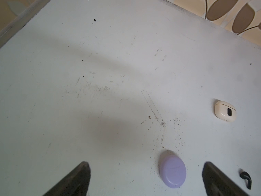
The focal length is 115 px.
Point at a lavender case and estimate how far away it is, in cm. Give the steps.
Position in the image: (173, 172)
Edge pixels: (161, 178), (185, 166)
Apparent size = sqrt((185 - 161)**2 + (178 - 166)**2) = 27 px
Real size ~ 4.8 cm
Distance = focal length * real size / apparent size = 115 * 4.8 / 27 = 20.4 cm
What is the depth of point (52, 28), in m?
0.263
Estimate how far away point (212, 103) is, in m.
0.310
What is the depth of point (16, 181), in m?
0.162
